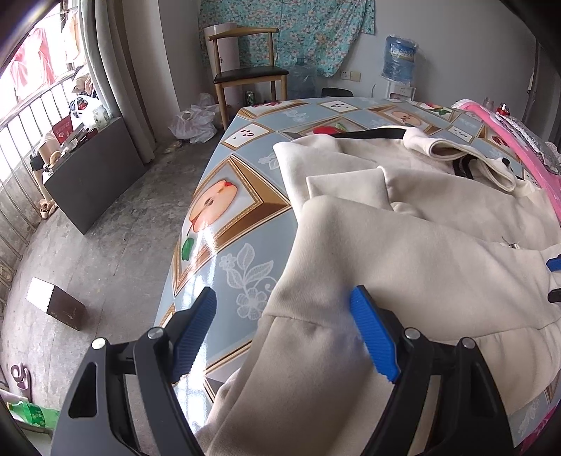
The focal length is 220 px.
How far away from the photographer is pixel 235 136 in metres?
0.296

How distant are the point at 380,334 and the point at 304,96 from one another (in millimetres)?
1681

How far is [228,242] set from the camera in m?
0.167

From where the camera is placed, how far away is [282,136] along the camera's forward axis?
26.9 centimetres

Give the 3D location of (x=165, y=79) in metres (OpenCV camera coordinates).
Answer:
(-0.721, -0.979, 0.938)

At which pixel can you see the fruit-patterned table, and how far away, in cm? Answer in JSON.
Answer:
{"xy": [217, 210], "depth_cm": 19.6}

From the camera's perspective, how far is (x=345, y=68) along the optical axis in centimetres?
128.6

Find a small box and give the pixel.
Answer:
(55,303)

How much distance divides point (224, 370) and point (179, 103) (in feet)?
4.889

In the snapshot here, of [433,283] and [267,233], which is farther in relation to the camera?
[267,233]

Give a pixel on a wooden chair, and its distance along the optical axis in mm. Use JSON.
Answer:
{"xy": [245, 69], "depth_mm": 997}

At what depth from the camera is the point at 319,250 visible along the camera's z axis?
4.71 inches

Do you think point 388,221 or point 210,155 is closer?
point 388,221

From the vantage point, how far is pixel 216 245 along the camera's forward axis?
0.169m

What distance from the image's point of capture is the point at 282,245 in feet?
0.519

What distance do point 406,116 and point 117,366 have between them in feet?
1.711

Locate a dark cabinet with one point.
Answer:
[91,175]

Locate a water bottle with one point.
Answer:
(399,56)

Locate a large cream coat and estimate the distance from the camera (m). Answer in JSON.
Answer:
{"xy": [420, 252], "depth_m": 0.118}

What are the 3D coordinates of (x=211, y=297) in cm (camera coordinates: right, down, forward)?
(-3.7, 3.4, 10.8)

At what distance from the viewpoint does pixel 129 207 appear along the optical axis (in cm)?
89.3

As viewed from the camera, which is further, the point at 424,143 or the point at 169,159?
the point at 169,159

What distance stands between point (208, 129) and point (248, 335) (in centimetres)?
137.8
